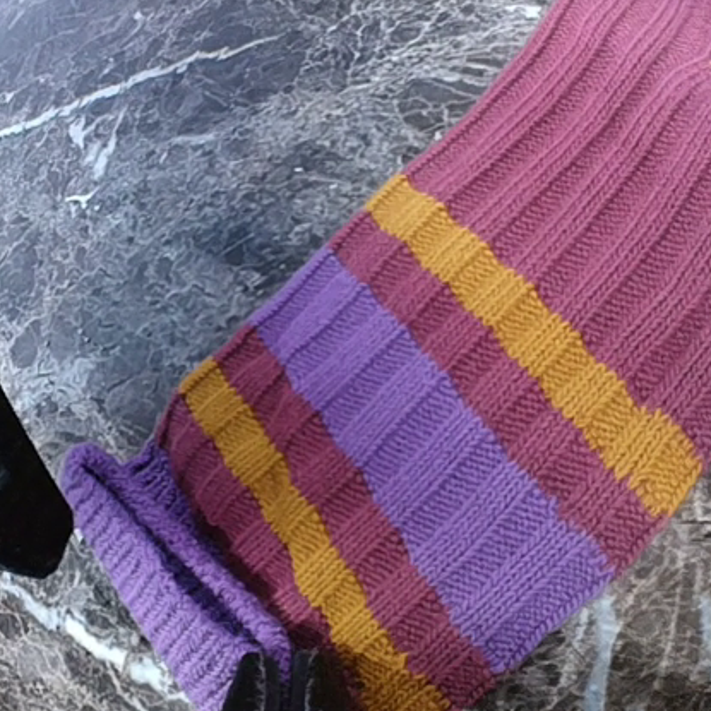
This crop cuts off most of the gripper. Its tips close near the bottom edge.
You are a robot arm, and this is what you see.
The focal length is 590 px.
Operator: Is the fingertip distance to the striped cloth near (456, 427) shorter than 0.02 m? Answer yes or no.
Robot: no
